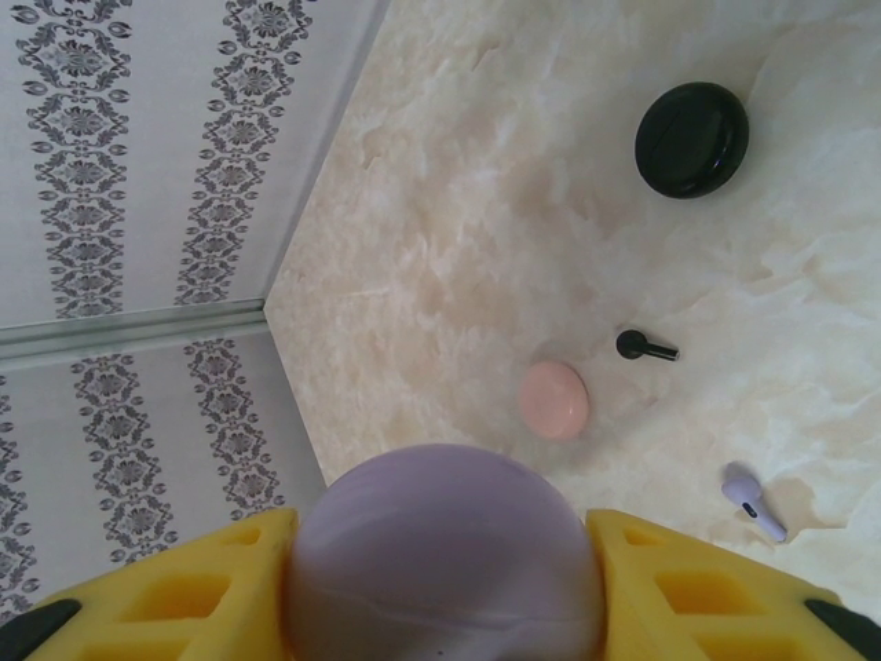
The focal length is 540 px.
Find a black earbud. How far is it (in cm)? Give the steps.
Position in the image: (644, 346)
Endpoints: (615, 343), (668, 346)
Size in pixels = sqrt((668 - 615)^2 + (346 - 343)^2) = 53 px
True size ≈ 2.6 cm
Depth = focal length * true size / size in pixels = 540 * 2.6 / 53 = 26.5 cm
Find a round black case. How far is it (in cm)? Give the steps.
Position in the image: (691, 138)
Endpoints: (654, 102), (730, 178)
Size in pixels = sqrt((730 - 654)^2 + (178 - 102)^2) = 107 px
True size ≈ 4.8 cm
Depth = focal length * true size / size in pixels = 540 * 4.8 / 107 = 24.2 cm
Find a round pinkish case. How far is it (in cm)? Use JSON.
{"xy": [555, 400], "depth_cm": 32.1}
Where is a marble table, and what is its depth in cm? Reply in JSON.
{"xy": [454, 207], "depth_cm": 39.6}
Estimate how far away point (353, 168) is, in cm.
50.3
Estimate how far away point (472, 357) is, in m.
0.406
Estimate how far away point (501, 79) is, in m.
0.339
